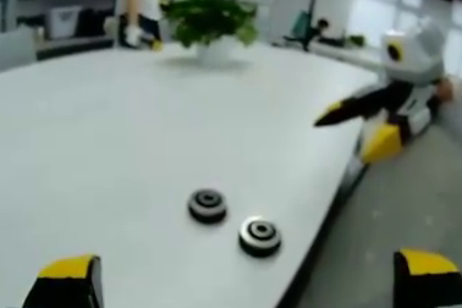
Prompt: What's the depth to the small metal wheel at [260, 238]? Tell me briefly.
Response: 10 in, roughly.

Prompt: I want to know how far the small metal wheel at [260, 238] is from the green leafy plant at [205, 16]. Tell me briefly.
Response: It comes to 32 in.

Prompt: Before the grasp: does the small metal wheel at [260, 238] fit within a 2.2 in grip aperture?
Response: Yep.

